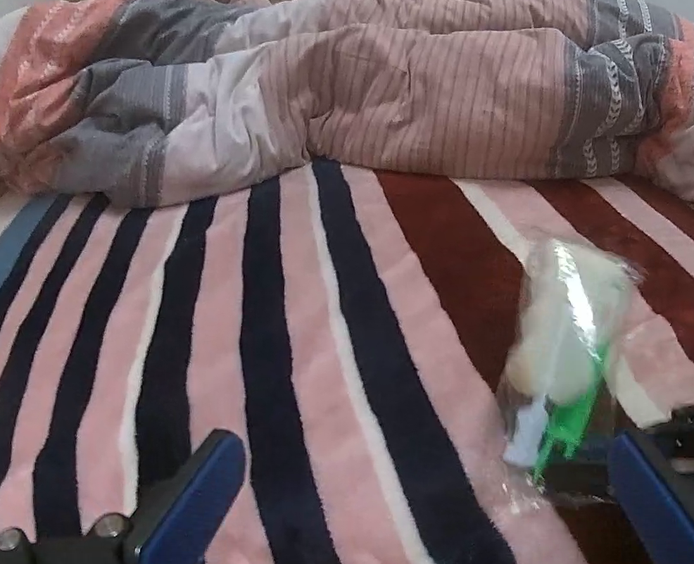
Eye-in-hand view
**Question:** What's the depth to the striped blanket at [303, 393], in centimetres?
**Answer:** Around 24.0 cm.

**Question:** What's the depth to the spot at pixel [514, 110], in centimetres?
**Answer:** Around 37.9 cm.

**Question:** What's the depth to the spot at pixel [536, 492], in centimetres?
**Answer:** Around 18.2 cm.

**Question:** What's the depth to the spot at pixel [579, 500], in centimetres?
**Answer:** Around 17.4 cm.

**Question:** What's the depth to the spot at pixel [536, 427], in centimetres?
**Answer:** Around 19.4 cm.

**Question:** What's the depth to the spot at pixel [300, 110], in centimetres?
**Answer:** Around 45.5 cm.

